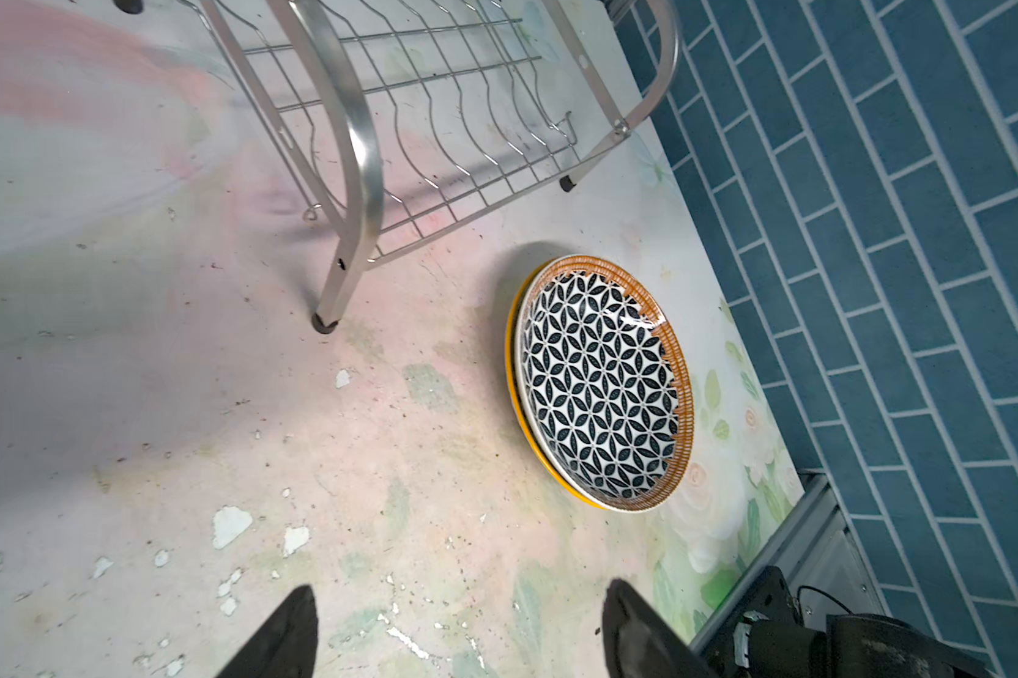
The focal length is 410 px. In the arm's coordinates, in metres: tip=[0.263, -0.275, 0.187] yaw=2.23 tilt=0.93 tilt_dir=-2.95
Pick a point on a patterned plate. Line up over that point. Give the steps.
Patterned plate: at (598, 372)
Where the gripper would land: (304, 539)
Offset right in the image ≈ 0.238 m
Offset up in the image ≈ 0.123 m
Image right, in the arm's axes = (cos(yaw), sin(yaw)) = (cos(2.23), sin(2.23)) = (-0.612, 0.790)
Image up, in the arm's axes = (-sin(yaw), cos(yaw)) = (-0.790, -0.612)
Move = offset right × image right + offset up × image up = 0.238 × (-0.612, 0.790) + 0.123 × (-0.790, -0.612) = (-0.243, 0.113) m
Target = tip + move = (0.263, -0.275) + (-0.243, 0.113) = (0.020, -0.162) m
Length of the move = √((-0.243)² + 0.113²) = 0.268 m
Already lined up (within 0.02 m)? 0.268 ≥ 0.02, so no
